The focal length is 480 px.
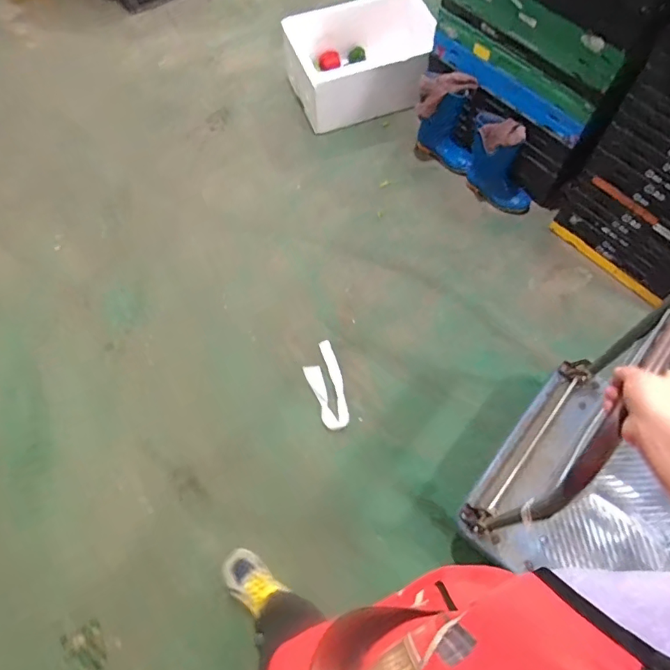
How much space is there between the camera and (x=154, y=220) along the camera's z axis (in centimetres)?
160.5

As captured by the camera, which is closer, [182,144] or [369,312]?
[369,312]

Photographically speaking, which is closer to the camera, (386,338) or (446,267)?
(386,338)

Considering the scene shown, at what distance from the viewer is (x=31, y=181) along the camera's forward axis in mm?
1627

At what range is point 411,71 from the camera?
1514mm

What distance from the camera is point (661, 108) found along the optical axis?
3.632ft

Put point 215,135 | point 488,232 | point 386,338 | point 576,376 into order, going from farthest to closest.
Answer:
1. point 215,135
2. point 488,232
3. point 386,338
4. point 576,376

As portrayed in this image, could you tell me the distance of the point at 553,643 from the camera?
0.236 m

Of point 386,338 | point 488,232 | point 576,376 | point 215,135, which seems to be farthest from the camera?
point 215,135

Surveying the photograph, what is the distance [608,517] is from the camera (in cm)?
108.6

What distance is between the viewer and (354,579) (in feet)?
4.003

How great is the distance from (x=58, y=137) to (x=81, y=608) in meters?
1.525

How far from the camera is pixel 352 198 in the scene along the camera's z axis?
63.97 inches

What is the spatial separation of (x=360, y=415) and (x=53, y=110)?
156.6 cm

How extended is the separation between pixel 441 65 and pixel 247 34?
34.52 inches

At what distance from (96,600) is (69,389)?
22.09 inches

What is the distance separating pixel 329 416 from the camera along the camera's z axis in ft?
4.435

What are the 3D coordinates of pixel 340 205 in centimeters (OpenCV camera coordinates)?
(1.9, -43.7, 161.7)

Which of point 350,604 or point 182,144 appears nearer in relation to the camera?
point 350,604

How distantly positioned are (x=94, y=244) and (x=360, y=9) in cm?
119.7

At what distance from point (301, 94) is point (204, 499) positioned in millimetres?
1375

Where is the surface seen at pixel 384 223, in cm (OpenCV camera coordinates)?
(16.5, -37.4, 160.9)

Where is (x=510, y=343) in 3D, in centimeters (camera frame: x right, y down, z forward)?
(52.8, 2.5, 144.9)
